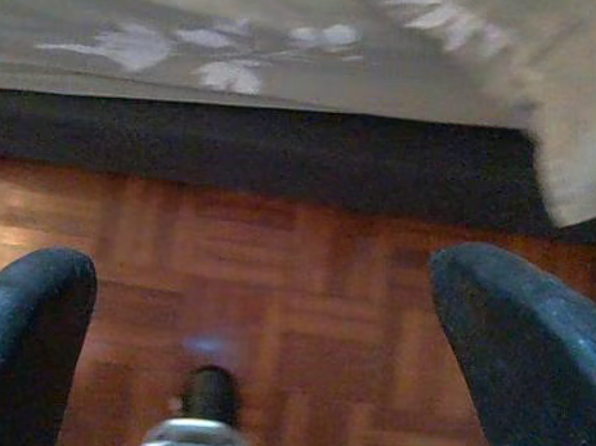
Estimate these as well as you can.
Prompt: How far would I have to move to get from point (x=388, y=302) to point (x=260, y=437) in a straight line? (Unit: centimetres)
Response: I'd say 23.8 centimetres.

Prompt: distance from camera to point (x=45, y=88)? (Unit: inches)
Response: It's 16.1 inches away.

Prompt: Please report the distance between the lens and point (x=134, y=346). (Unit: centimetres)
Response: 65.9 centimetres from the camera.

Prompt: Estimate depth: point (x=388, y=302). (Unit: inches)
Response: 27.0 inches.

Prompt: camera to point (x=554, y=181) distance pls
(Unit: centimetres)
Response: It's about 24.4 centimetres away.

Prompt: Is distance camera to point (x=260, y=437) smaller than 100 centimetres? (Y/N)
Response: Y.

